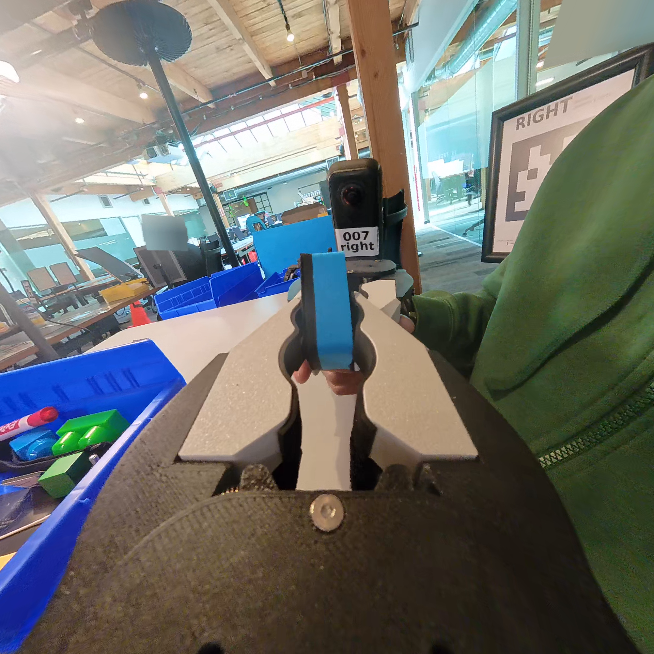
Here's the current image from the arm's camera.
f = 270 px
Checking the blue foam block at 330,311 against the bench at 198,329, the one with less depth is the blue foam block.
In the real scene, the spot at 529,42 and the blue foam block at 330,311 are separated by 3346 mm, point to point.
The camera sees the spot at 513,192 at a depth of 581 mm.
